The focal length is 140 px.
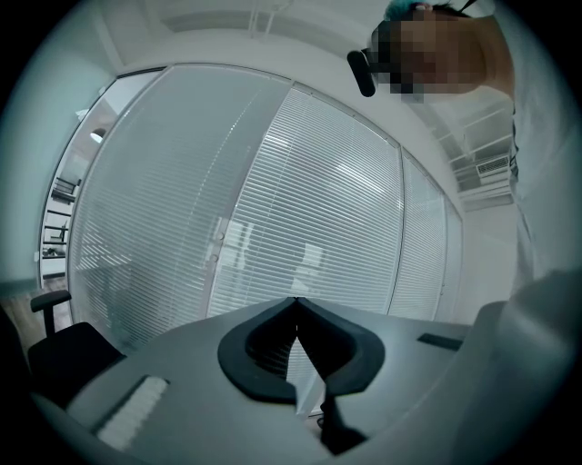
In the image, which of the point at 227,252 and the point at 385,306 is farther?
the point at 385,306

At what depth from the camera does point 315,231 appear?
0.661 m

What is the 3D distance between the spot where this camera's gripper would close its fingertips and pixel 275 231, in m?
0.511

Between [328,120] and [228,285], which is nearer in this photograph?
[228,285]

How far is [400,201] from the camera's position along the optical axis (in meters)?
0.866

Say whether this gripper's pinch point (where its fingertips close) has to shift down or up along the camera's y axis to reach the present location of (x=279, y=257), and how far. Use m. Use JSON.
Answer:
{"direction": "down", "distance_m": 0.065}

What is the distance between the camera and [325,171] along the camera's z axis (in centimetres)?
71.2

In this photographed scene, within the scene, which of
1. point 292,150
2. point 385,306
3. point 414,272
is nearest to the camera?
point 292,150

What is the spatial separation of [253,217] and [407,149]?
1534mm

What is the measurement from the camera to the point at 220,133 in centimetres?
57.2

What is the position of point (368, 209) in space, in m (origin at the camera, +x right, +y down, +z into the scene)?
(0.459, -0.133, 0.766)

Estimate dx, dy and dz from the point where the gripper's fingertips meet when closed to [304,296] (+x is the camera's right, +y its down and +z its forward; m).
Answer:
(0.045, 0.258, 0.503)

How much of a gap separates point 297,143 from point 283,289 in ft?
2.493

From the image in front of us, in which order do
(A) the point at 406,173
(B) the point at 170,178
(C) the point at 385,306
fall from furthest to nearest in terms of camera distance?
(A) the point at 406,173
(C) the point at 385,306
(B) the point at 170,178

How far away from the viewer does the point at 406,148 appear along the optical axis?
977mm

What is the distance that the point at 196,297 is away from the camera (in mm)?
483

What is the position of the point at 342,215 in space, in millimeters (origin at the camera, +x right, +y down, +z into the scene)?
(265, -83, 710)

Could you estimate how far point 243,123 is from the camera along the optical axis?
609 millimetres

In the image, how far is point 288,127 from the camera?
68.0 cm

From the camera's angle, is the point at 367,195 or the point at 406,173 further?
the point at 406,173

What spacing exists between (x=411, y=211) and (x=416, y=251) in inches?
12.66

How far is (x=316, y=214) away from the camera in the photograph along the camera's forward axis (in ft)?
2.200

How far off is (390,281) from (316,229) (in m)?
0.640

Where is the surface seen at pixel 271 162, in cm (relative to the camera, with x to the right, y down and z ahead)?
(-10.7, -34.4, 63.5)

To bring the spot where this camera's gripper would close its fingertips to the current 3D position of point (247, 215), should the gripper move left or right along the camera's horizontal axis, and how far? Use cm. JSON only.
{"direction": "left", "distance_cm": 20.7}

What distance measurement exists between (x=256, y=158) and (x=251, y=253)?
0.459m

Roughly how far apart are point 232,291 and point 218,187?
466mm
